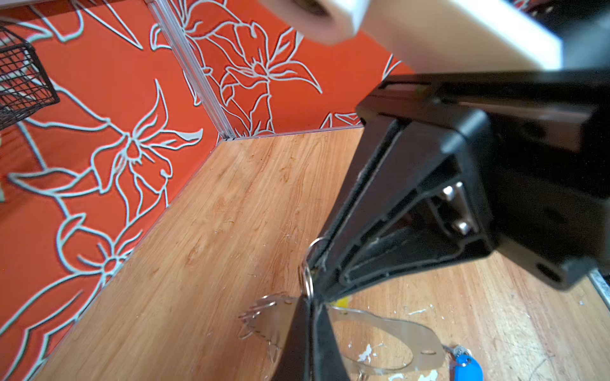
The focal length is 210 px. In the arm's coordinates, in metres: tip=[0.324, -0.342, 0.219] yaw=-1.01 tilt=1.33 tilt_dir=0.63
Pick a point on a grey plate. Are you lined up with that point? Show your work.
Grey plate: at (420, 337)
Going straight down, the gripper lands: below the image
Error right in the image ≈ 0.072 m
Error up in the image ≈ 0.035 m
Image right, in the arm's axes = (cos(yaw), sin(yaw)) = (cos(-1.01), sin(-1.01)) = (0.532, -0.847)
Image up, in the arm's axes = (-sin(yaw), cos(yaw)) = (0.847, 0.532)
Move = error right × image right + error up × image up = 0.072 × (0.532, -0.847) + 0.035 × (0.847, 0.532) = (0.068, -0.042) m
New position = tip + move = (0.324, -0.342) + (0.068, -0.042) = (0.392, -0.384) m
Length of the move = √(0.068² + (-0.042)²) = 0.080 m
Lined up (within 0.02 m)? 0.080 ≥ 0.02, so no
